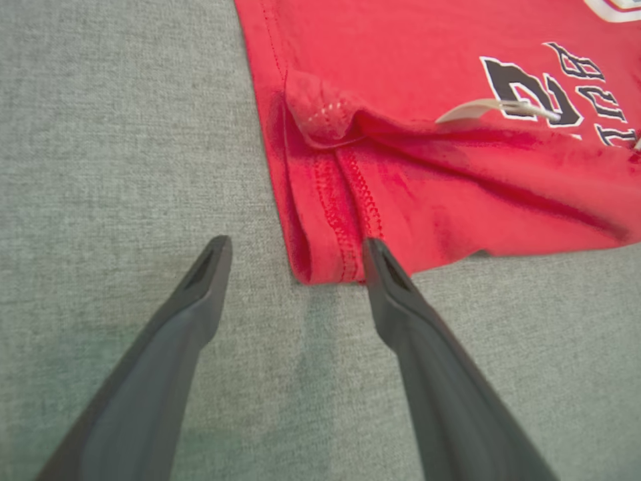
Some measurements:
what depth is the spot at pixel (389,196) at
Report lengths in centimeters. Around 14.5 cm.
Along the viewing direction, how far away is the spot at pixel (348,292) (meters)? Around 0.127 m.
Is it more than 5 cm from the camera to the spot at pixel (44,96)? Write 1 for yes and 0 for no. 1
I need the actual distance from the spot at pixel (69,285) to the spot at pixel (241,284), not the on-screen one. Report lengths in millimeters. Approximately 52 mm.
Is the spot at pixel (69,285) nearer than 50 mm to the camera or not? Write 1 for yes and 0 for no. 0
